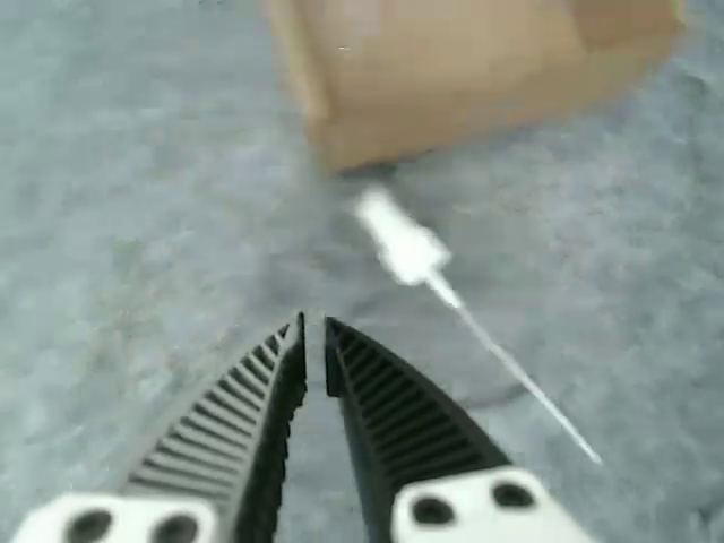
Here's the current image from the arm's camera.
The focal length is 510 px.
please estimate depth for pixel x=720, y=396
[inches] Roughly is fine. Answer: 8 in
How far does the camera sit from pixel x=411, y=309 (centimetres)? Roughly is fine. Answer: 21 cm
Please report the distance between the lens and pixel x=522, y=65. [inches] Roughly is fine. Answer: 10 in
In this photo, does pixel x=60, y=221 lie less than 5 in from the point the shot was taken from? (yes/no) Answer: no
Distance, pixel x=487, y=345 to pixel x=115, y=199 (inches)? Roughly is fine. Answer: 7 in
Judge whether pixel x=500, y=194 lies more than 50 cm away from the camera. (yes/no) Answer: no
